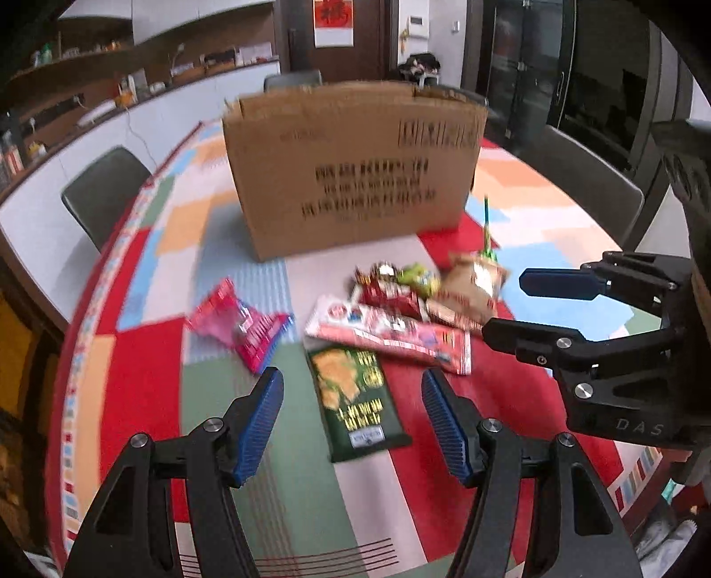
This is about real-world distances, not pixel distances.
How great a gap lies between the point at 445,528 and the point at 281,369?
0.16 meters

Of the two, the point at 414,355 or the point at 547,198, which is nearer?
the point at 414,355

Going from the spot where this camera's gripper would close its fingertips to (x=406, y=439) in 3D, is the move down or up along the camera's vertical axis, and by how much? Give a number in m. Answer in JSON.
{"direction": "down", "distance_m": 0.053}

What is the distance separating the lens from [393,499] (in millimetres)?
138

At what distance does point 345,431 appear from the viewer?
158mm

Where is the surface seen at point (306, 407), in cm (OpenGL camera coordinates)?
(-3.2, -7.3, -17.9)

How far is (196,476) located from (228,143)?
20.5cm

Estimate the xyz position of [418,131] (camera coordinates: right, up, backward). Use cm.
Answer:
(5.5, 14.3, -19.2)

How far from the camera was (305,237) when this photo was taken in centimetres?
25.5

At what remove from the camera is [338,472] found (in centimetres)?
15.0

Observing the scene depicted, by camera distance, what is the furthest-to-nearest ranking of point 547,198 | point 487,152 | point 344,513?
point 487,152 → point 547,198 → point 344,513

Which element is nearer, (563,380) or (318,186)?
(563,380)

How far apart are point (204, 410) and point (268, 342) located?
7.5cm

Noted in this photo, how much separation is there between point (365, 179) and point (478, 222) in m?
0.18

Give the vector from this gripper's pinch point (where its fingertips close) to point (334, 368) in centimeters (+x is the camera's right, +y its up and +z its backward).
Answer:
(-1.2, -1.1, -5.7)

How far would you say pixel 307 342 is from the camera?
212mm

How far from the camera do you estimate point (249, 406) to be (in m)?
0.09

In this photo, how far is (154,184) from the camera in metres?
0.42

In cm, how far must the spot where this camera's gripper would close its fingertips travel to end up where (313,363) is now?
6.9

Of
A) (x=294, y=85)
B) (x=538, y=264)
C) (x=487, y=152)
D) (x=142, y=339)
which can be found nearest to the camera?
(x=142, y=339)

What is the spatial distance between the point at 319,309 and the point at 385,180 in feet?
0.42

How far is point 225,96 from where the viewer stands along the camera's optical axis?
132.0 cm

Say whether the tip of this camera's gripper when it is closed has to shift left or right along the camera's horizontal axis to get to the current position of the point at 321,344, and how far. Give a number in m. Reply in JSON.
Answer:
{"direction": "left", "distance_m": 0.024}

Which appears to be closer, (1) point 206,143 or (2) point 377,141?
(2) point 377,141

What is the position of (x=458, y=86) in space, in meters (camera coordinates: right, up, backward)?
(0.779, 1.588, -1.433)

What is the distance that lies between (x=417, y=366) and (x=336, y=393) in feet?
0.21

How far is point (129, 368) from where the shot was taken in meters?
0.19
